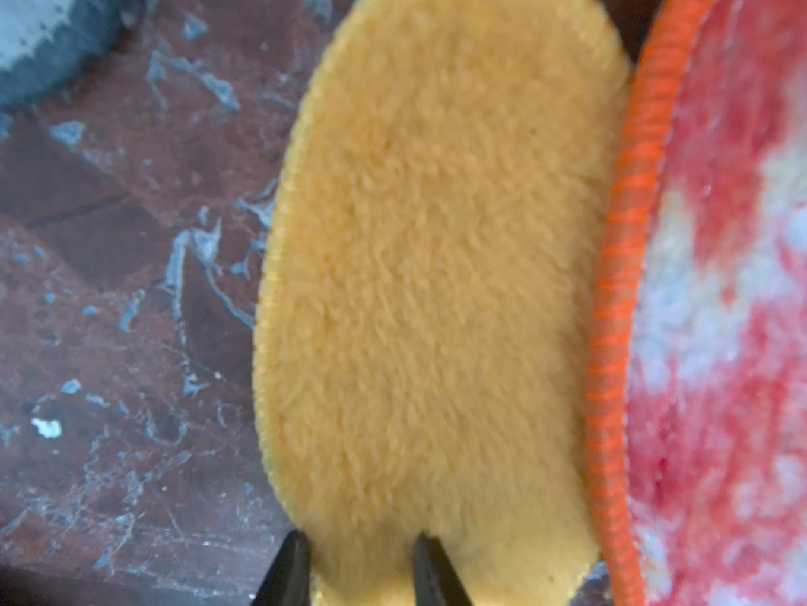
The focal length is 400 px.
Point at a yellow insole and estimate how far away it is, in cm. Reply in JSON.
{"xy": [432, 280], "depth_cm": 7.5}
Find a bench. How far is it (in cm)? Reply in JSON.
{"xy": [13, 340], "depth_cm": 8.5}
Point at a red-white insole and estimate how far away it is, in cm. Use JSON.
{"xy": [784, 340], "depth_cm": 7.2}
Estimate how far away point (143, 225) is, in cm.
7.7
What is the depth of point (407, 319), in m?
0.08
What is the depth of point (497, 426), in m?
0.08
